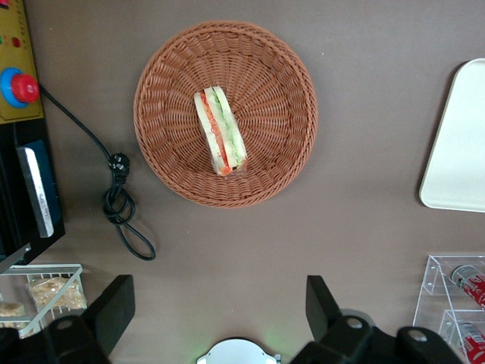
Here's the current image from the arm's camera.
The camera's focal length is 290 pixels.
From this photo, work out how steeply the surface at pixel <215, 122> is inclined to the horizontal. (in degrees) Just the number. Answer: 40
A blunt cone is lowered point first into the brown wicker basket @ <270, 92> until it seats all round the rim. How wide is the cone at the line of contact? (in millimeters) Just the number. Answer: 274
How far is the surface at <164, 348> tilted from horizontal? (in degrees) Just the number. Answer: 0
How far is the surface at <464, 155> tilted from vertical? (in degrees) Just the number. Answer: 89
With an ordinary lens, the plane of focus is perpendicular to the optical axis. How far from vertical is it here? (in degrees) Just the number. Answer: 72
